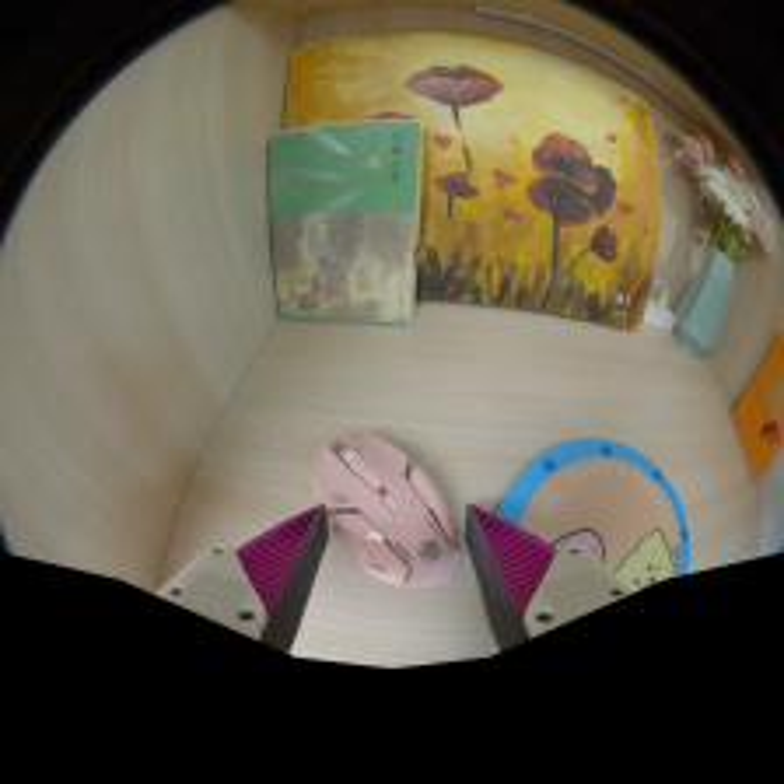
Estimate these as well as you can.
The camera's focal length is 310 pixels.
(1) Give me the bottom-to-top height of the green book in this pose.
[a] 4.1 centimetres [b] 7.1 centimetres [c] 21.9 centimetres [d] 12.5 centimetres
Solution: c
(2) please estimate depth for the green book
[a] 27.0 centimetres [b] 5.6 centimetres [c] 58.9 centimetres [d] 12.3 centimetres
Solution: a
